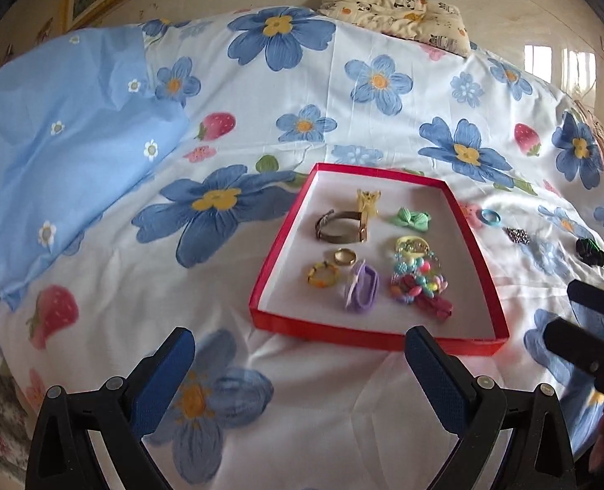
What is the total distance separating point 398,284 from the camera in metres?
0.25

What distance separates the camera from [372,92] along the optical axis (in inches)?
22.69

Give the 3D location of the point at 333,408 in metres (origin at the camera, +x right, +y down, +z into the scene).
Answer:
(0.024, 0.120, 0.164)

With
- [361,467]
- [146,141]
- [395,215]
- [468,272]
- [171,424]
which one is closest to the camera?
[361,467]

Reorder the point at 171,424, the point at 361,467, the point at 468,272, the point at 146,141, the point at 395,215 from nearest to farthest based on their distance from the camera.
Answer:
the point at 361,467, the point at 171,424, the point at 468,272, the point at 395,215, the point at 146,141

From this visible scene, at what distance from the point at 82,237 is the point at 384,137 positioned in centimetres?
74.0

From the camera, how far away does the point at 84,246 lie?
1.160 feet

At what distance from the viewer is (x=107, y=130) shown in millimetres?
464

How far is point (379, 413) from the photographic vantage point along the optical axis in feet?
0.50

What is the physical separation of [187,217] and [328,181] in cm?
23.9

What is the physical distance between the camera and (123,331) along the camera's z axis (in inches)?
9.05

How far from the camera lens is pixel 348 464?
0.421 feet

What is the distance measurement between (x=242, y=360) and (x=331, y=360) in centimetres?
7.6

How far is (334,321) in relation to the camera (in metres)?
0.23

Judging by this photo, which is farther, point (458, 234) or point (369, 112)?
point (369, 112)

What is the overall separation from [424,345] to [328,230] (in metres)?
0.24

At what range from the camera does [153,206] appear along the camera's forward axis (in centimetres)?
43.3

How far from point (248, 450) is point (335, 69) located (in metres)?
0.74

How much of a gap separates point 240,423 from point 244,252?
0.655ft

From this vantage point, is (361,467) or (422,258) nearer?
(361,467)

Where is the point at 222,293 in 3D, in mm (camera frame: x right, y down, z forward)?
(-85, 52, 267)

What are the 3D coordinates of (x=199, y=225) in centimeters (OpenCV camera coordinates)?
(-15.4, -3.0, 37.0)

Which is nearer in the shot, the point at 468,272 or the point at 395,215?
the point at 468,272
